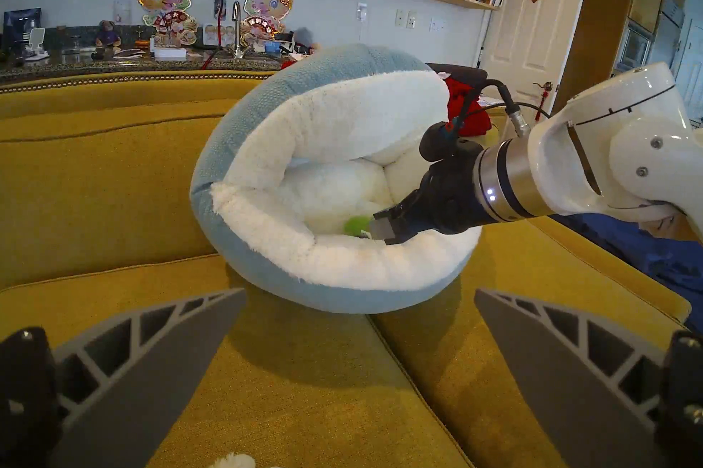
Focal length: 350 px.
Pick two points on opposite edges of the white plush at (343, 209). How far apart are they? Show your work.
Physical size: about 24.0 cm
Opposite edges: (316, 88), (362, 289)
Apparent size = sqrt((362 - 316)^2 + (289 - 88)^2) = 206 px
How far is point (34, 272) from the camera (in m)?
0.493
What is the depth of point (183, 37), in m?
1.738
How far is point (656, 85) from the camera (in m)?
0.195
